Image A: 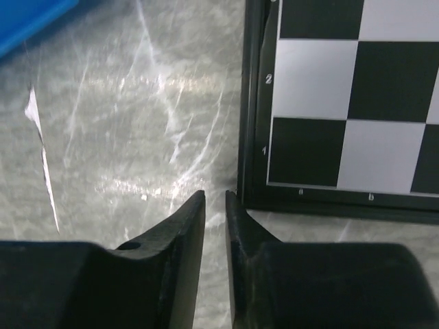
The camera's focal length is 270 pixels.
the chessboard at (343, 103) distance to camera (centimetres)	12.8
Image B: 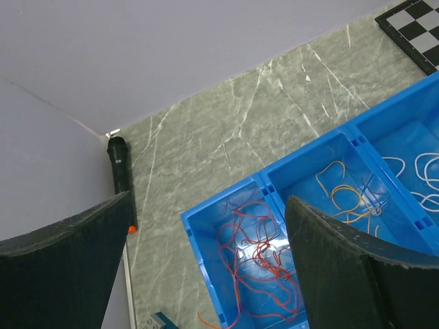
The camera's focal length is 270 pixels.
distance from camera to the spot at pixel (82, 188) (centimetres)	60.7
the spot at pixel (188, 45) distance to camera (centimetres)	55.5
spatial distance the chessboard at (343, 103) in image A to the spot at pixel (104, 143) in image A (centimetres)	14.1
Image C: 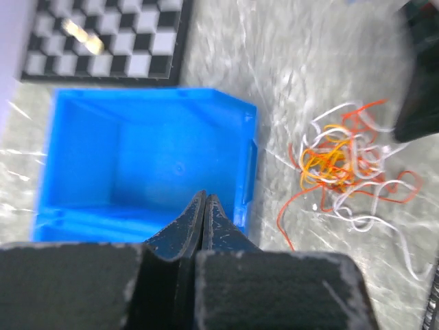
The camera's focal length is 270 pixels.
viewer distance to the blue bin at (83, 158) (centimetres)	35.6
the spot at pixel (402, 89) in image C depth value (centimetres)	31.6
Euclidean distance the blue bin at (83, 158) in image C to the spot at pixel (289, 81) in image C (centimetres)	29.4
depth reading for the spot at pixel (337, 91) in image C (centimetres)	33.7
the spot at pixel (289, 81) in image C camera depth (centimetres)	35.6
